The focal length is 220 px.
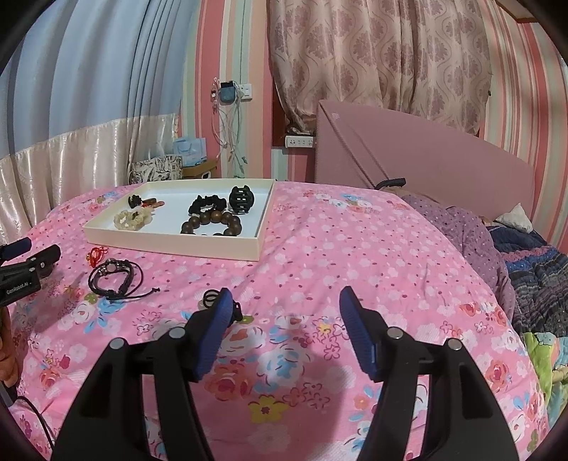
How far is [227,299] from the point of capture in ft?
0.352

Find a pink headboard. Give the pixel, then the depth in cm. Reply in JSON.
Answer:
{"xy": [426, 167], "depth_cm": 96.3}

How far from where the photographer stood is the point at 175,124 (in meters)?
1.046

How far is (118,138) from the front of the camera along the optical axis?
57.4 centimetres

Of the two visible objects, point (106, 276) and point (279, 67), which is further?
point (279, 67)

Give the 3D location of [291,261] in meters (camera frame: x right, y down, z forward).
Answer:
(0.008, 0.035, 0.260)

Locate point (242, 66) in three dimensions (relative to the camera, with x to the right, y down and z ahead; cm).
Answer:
(-22.1, -87.5, 89.0)

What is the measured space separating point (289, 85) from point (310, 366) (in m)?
1.102

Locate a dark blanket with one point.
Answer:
[533, 270]

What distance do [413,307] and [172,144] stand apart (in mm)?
1307

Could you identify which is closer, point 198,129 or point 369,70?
point 369,70

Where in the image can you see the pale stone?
[210, 297]

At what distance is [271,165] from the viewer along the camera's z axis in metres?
1.153

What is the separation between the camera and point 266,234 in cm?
31.9

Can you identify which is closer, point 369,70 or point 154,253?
point 154,253

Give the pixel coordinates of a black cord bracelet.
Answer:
(114, 278)

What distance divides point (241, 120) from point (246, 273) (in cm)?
104.1

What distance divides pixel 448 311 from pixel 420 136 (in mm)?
1108

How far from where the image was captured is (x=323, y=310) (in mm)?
195

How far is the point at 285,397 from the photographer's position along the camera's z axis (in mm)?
119

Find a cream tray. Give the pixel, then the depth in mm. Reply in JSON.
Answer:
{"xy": [199, 245], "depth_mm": 258}

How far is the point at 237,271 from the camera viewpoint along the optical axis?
24.8 centimetres
